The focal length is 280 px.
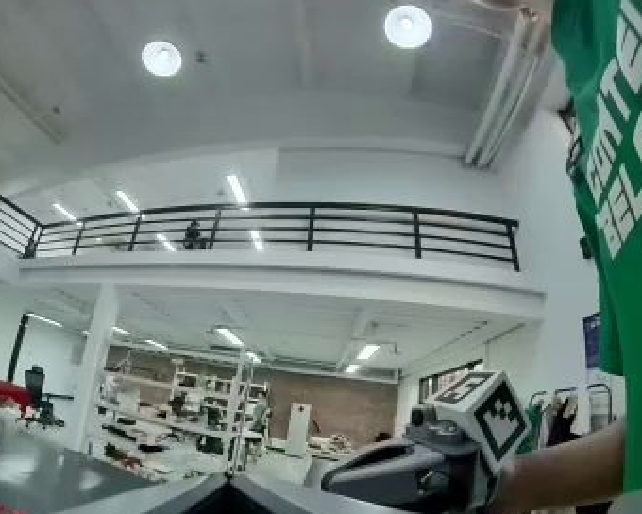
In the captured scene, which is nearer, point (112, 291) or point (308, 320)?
point (112, 291)

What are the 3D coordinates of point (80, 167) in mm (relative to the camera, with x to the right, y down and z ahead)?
(-4746, -2267, 4757)

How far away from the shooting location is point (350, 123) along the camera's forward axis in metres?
4.594

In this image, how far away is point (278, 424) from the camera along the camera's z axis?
23.278ft

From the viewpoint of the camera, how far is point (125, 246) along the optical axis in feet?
12.622

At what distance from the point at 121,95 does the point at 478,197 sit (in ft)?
20.184

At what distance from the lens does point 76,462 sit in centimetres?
182.0

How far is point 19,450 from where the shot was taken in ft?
4.759

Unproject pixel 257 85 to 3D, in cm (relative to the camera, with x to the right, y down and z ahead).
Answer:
(-87.7, -290.0, 467.9)

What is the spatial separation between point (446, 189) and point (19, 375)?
416.29 inches

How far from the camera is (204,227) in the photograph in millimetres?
3908

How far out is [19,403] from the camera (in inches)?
59.82

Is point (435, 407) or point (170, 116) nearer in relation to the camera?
point (435, 407)

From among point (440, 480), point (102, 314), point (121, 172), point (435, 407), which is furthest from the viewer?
point (121, 172)

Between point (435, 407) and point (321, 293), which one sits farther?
point (321, 293)

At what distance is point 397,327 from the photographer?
16.122ft

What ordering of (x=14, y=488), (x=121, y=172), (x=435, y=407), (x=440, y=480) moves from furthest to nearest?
(x=121, y=172), (x=14, y=488), (x=435, y=407), (x=440, y=480)

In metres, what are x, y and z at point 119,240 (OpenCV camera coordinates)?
(-3.130, -0.436, 3.921)

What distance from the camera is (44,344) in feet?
17.749

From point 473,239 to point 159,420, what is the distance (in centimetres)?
447.4

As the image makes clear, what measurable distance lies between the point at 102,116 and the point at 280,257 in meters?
5.000

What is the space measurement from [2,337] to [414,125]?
865.2cm

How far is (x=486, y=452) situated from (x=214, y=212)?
4.384 metres
